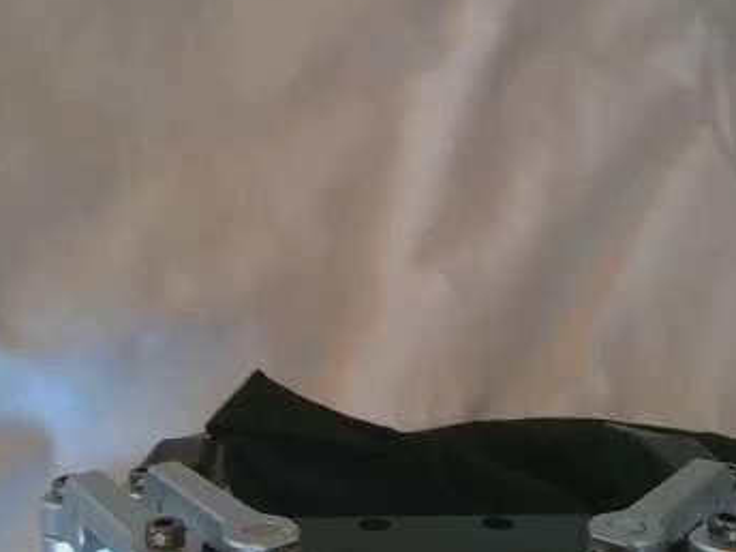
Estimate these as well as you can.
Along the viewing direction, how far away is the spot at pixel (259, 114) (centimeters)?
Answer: ~32.9 cm
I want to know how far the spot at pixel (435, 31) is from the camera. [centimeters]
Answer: ~44.3 cm
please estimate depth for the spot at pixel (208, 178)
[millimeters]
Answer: ~285 mm
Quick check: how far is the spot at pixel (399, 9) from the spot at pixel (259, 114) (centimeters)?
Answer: ~14.7 cm
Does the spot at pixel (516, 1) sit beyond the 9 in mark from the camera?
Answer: yes
